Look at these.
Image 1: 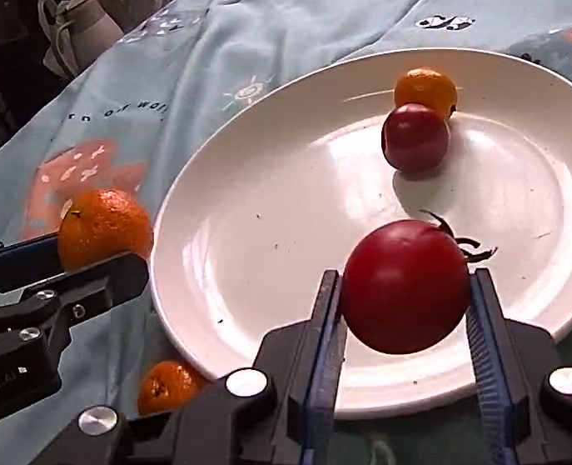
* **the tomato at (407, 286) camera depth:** 4.1 inches.
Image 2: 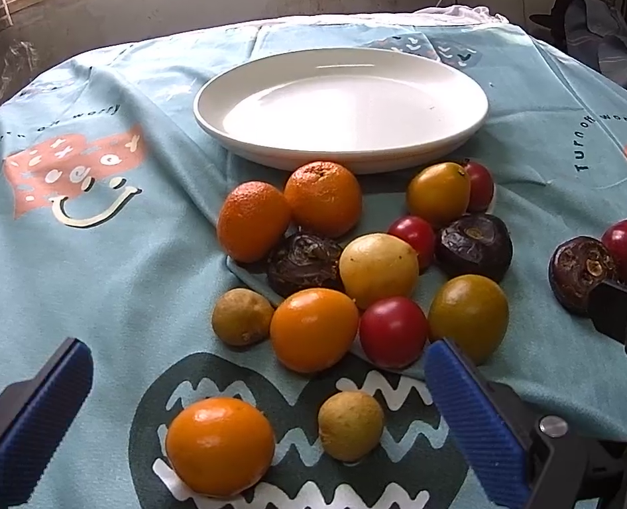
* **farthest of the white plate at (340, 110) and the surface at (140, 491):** The white plate at (340, 110).
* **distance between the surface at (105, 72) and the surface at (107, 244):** 13.6 inches.
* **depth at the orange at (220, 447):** 4.9 inches.
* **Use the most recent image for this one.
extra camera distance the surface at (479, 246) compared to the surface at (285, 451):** 2.1 inches.
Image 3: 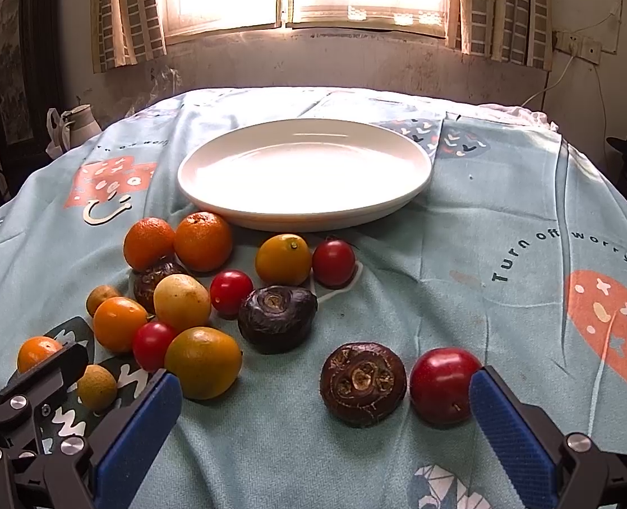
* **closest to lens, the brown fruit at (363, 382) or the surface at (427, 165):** The brown fruit at (363, 382).
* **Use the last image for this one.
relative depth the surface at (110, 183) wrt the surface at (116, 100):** -34.2 inches.
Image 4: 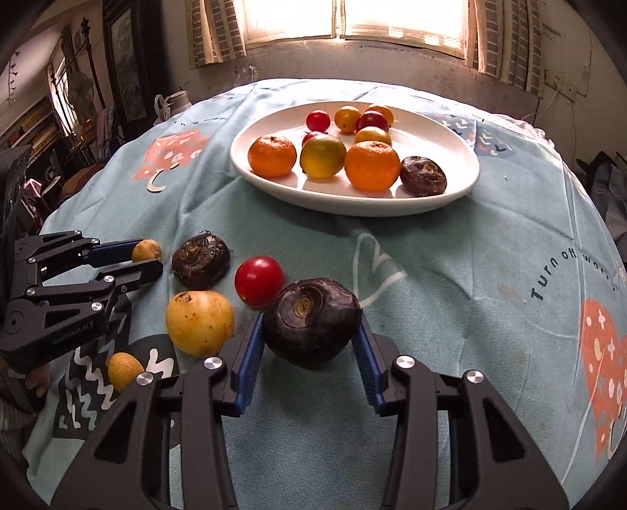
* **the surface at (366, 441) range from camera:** 3.4 inches.
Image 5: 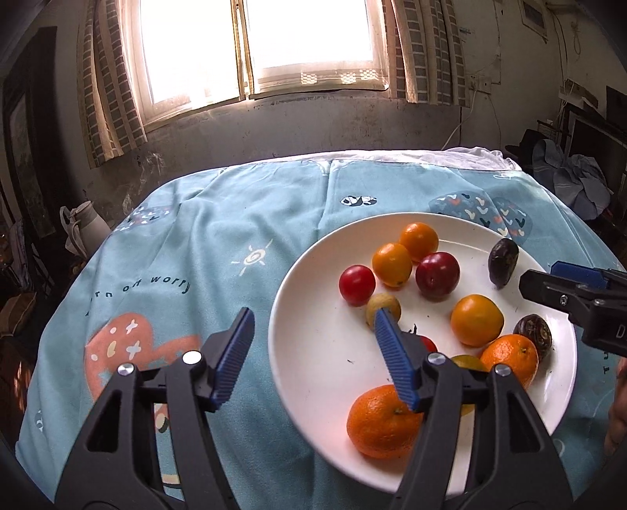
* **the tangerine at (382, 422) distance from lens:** 3.6 inches.
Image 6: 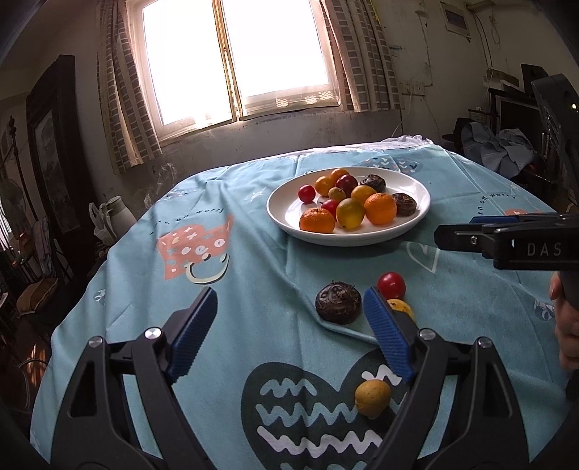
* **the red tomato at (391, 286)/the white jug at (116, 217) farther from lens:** The white jug.
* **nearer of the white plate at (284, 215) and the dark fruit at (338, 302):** The dark fruit.
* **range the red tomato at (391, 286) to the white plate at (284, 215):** 8.0 inches.
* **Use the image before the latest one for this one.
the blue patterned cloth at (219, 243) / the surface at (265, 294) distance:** 4.1 inches.
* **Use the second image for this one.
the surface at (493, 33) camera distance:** 20.5 inches.
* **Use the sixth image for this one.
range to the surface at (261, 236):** 11.4 inches.
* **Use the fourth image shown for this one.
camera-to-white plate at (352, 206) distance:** 5.7 inches.
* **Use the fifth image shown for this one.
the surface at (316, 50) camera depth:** 27.3 inches.
